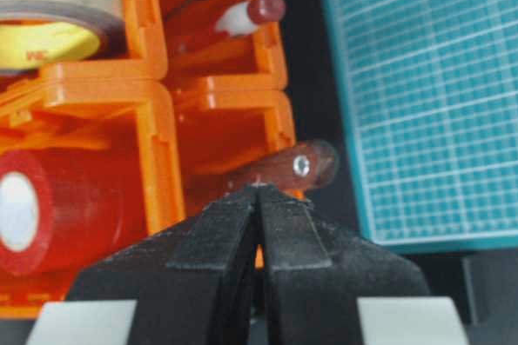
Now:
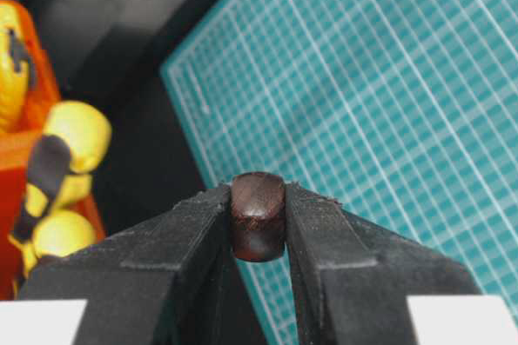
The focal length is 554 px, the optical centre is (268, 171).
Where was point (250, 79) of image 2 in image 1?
out of view
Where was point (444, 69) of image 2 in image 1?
out of view
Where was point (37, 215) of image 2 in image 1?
out of view
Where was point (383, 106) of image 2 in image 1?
out of view
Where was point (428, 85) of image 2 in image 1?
out of view
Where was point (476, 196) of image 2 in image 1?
out of view
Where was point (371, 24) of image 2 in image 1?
out of view
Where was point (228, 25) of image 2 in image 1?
out of view
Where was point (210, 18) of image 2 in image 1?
out of view
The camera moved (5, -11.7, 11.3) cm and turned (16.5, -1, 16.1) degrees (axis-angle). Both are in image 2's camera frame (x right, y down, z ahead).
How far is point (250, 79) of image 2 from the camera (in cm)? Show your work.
Match in image 1: out of view, so can't triangulate
Estimated depth ≈ 41.2 cm
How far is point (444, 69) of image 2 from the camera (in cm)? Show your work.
Match in image 1: out of view, so can't triangulate
Estimated depth ≈ 31.6 cm
